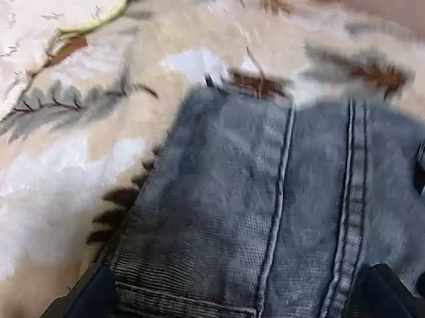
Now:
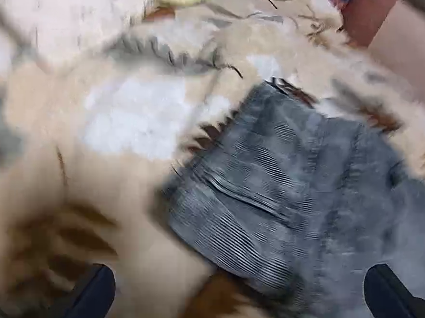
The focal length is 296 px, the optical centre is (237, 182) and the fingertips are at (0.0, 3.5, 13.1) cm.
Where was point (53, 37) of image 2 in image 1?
out of view
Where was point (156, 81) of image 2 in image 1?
[51, 144]
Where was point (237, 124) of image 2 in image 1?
[158, 171]
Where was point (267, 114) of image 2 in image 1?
[198, 139]
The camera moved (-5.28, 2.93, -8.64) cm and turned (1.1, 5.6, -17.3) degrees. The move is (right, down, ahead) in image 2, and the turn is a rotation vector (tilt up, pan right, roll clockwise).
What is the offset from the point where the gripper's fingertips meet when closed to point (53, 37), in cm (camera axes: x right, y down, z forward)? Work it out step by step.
In image 1: out of view, so can't triangulate
Depth by eye ≈ 20.9 cm
Right of the camera ≈ -16.9 cm
Down from the camera ≈ -13.4 cm
From the fingertips = (right, down, depth) - fingertips = (-16.9, -13.4, 20.9) - (0.0, 3.5, 13.1) = (-16.9, -16.9, 7.8) cm
If I closed now, would that point be between the fingertips? no
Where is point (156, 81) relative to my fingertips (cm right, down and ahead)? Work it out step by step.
In image 1: (51, 144)
Lens distortion: too large to triangulate
Depth by eye ≈ 23.8 cm
Right of the camera ≈ -7.0 cm
Down from the camera ≈ -8.7 cm
From the fingertips = (right, down, depth) - fingertips = (-7.0, -8.7, 23.8) - (0.0, 3.5, 13.1) = (-7.0, -12.2, 10.7) cm
If I closed now, would that point be between the fingertips? no
